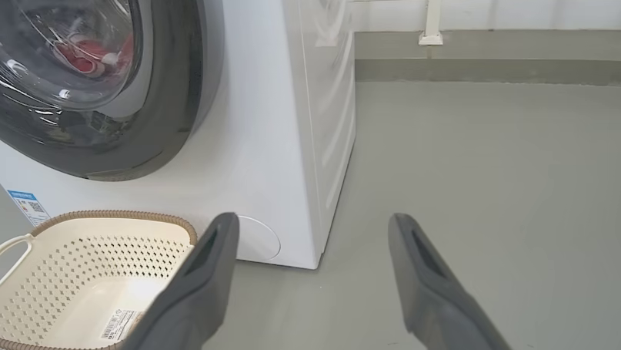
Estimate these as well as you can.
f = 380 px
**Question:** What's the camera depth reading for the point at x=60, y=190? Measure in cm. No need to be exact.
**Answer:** I'd estimate 61 cm.

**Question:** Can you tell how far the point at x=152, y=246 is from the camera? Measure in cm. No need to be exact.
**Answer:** Roughly 59 cm from the viewpoint.

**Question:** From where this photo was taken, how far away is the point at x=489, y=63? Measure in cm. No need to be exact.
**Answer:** 100 cm or so.

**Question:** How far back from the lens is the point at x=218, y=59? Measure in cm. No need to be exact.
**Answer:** Maybe 39 cm.

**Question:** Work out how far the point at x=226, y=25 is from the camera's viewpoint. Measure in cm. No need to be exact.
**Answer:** It's about 37 cm away.

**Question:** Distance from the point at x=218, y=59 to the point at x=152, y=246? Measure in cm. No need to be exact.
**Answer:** About 34 cm apart.

